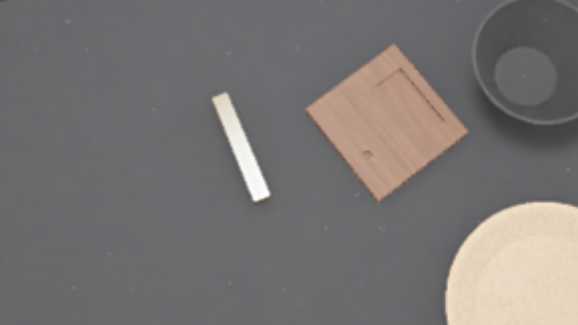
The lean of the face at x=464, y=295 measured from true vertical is 62 degrees.
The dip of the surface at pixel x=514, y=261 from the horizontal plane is 0 degrees.
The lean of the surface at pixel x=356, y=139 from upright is 89 degrees.
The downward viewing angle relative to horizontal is 78 degrees.
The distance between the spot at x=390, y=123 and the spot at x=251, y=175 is 11 centimetres.
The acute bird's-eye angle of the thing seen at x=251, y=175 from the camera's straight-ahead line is 24 degrees.
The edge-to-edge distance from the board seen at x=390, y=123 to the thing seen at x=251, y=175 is 5 centimetres.
